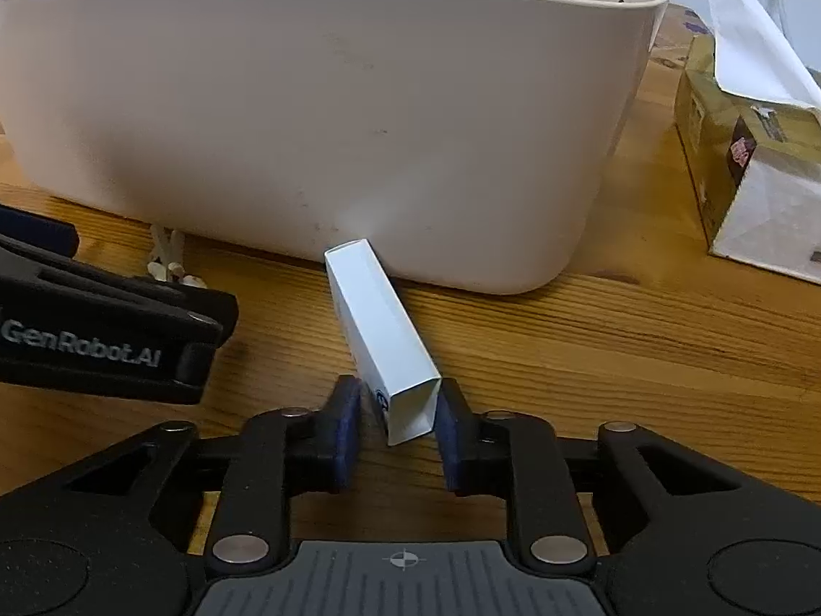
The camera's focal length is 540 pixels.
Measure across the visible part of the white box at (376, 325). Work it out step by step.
Actual size ≈ 6.6 cm
Opposite edges: (341, 245), (425, 434)
Apparent size = √((425 - 341)² + (434 - 245)²) = 207 px
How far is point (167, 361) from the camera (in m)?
0.115
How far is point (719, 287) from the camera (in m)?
0.210
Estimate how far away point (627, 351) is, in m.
0.187
